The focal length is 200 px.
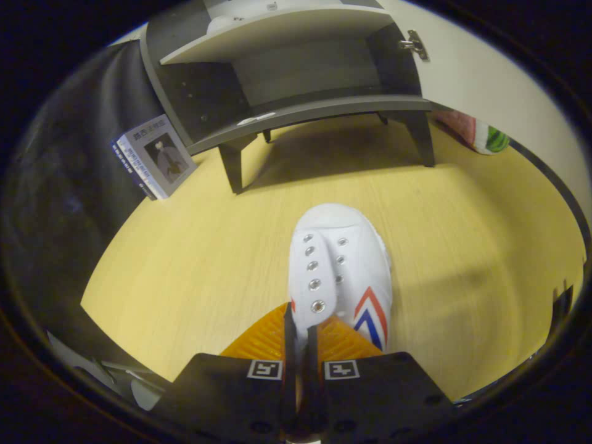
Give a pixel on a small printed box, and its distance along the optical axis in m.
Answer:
(154, 158), 0.419 m

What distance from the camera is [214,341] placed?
17.5 centimetres

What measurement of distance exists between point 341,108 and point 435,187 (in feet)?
0.58

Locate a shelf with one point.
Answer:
(274, 31)

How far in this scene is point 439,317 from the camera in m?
0.13

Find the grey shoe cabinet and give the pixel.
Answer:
(300, 74)

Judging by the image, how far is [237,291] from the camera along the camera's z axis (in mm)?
215

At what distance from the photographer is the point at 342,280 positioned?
0.14m

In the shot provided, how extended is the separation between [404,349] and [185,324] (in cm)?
24.5

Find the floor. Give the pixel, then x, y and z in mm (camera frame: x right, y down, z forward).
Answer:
(200, 246), at (-146, 42, 284)

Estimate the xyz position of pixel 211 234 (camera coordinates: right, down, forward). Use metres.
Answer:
(-0.131, 0.020, 0.296)

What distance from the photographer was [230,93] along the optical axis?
1.119ft

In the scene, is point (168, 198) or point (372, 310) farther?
point (168, 198)

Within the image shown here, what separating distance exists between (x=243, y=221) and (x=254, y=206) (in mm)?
32

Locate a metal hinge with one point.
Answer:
(415,45)

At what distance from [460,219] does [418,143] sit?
15.4cm

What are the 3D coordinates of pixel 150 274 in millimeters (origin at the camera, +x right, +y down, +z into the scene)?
(-255, 101, 275)

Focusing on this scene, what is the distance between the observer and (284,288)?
7.93 inches

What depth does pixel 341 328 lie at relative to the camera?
10.4cm

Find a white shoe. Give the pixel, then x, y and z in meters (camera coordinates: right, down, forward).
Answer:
(340, 264), at (0.033, 0.037, 0.145)

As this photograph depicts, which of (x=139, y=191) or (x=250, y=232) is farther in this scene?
(x=139, y=191)

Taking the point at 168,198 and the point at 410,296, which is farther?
the point at 168,198

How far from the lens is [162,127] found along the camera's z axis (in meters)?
0.42
